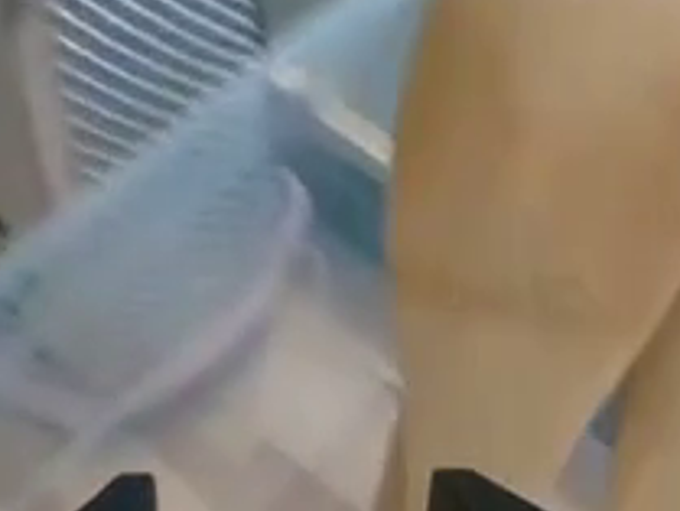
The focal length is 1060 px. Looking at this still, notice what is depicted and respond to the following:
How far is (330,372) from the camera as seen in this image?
33.2 cm

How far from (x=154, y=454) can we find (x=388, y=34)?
0.159 m

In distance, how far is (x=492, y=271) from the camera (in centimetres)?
18.8

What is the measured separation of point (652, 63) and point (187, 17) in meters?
0.097

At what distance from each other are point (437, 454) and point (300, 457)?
13.1cm

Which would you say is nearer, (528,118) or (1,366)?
(528,118)

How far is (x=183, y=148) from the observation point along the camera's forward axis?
0.811 ft

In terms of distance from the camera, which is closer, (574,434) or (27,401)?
(574,434)

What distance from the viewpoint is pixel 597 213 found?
184 mm

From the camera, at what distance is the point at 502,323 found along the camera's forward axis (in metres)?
0.187

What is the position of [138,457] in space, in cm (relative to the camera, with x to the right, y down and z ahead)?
(-6.1, 6.1, 30.9)

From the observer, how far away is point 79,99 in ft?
0.700

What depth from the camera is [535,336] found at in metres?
0.185

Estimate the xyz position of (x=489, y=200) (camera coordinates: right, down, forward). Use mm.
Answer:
(25, -9, 189)

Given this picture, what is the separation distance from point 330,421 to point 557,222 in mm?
154

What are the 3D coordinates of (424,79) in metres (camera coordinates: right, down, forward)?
(0.015, -0.032, 0.200)

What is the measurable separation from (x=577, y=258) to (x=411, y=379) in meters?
0.036

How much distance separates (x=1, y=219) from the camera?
0.774 feet

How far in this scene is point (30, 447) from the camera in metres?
0.308

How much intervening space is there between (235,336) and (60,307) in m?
0.061

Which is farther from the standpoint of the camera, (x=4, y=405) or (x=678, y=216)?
(x=4, y=405)
